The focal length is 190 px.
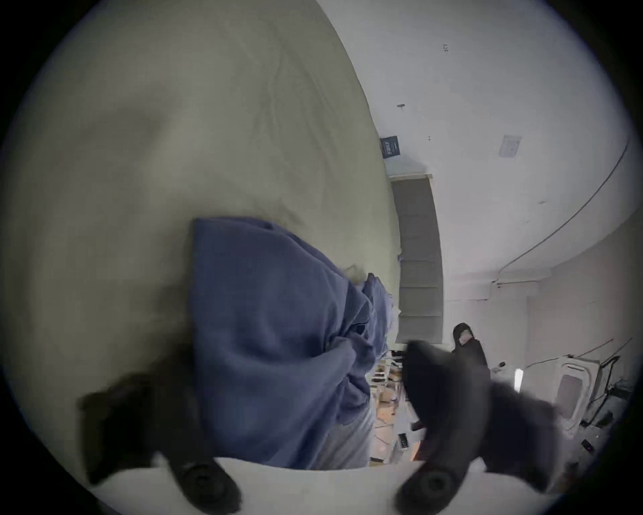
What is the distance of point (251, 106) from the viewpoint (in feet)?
0.34

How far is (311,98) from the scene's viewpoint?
7.43 inches

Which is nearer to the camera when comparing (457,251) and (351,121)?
(351,121)

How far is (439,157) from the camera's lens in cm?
105.3

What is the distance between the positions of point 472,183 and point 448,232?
987mm

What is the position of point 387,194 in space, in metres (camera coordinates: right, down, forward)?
(0.353, -0.341, 0.943)

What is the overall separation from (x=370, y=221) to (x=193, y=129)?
1.488 feet

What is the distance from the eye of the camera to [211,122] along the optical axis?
7.9 cm

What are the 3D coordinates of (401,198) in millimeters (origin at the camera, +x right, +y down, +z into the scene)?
(554, -418, 1208)

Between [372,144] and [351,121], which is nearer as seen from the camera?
[351,121]

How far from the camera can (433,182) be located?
131.4 cm

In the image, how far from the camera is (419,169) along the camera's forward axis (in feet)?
3.99

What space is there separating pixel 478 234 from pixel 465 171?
132.0cm

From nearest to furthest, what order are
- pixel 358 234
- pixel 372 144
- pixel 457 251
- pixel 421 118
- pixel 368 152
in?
pixel 358 234, pixel 368 152, pixel 372 144, pixel 421 118, pixel 457 251

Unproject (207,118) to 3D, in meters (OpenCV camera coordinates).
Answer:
(-0.065, -0.080, 0.076)

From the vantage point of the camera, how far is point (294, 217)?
165 mm

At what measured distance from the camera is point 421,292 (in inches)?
39.32

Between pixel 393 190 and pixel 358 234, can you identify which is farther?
pixel 393 190

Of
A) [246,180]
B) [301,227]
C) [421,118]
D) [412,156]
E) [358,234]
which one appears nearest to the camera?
[246,180]

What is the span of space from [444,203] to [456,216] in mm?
331

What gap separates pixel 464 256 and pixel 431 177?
189.9cm

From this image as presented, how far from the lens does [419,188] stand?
3.899 feet

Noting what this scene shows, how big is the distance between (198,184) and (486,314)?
13.372ft
